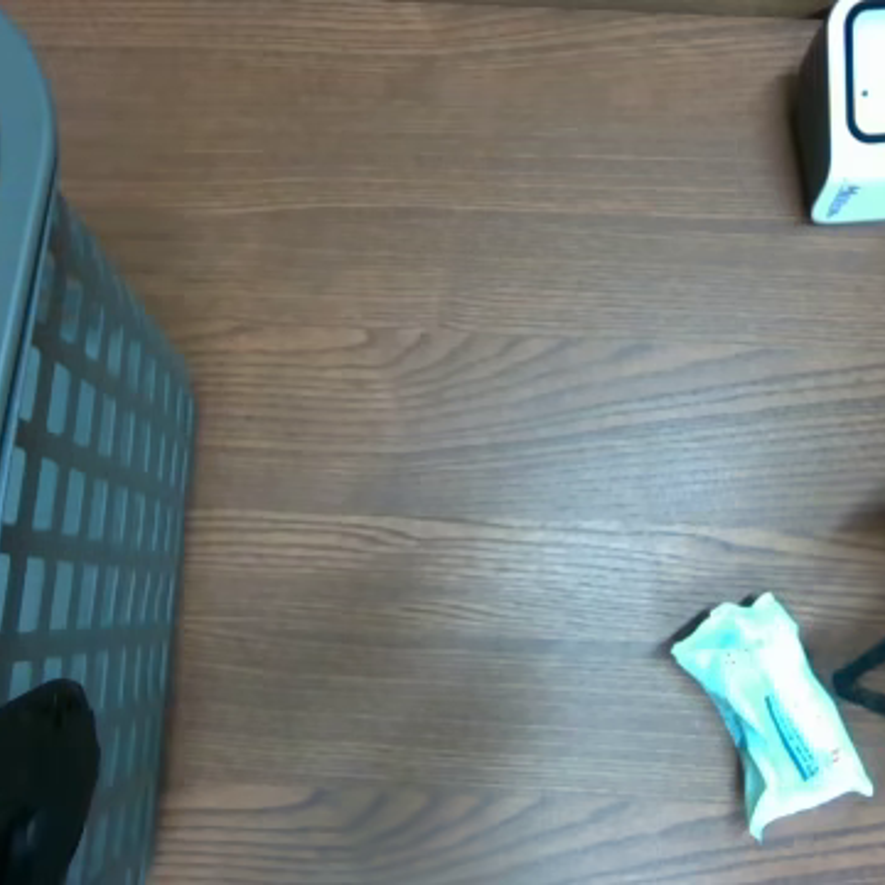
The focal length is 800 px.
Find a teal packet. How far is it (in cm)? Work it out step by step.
Location: (741, 652)
Opposite edges: (723, 606), (811, 807)
Apparent size = sqrt((811 - 723)**2 + (807 - 606)**2) = 219 px
Physical size ~ 12.0 cm
Distance = focal length * physical size / apparent size = 800 * 12.0 / 219 = 43.8 cm
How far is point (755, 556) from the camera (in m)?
0.499
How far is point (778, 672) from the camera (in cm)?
46.0
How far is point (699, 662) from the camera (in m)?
0.469
